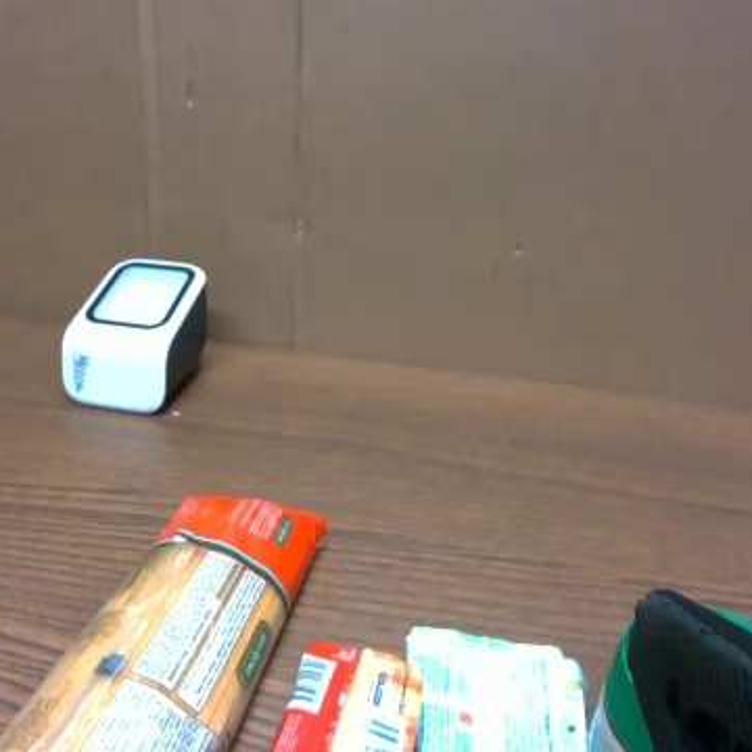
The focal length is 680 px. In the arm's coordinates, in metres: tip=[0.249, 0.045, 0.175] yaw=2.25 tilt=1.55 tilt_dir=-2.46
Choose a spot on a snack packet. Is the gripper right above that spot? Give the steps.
Snack packet: at (145, 690)
Going straight down, the gripper lands: below the picture
Gap right in the picture ≈ -0.059 m
Gap up in the picture ≈ 0.110 m
Picture right, in the arm's axes = (cos(yaw), sin(yaw)) = (cos(2.25), sin(2.25)) = (-0.628, 0.778)
Picture up, in the arm's axes = (-sin(yaw), cos(yaw)) = (-0.778, -0.628)
Move = gap right × picture right + gap up × picture up = -0.059 × (-0.628, 0.778) + 0.110 × (-0.778, -0.628) = (-0.049, -0.115) m
Goal = tip + move = (0.249, 0.045) + (-0.049, -0.115) = (0.200, -0.070) m
Distance to move = √((-0.049)² + (-0.115)²) = 0.125 m
Lined up (within 0.02 m)? 0.125 ≥ 0.02, so no
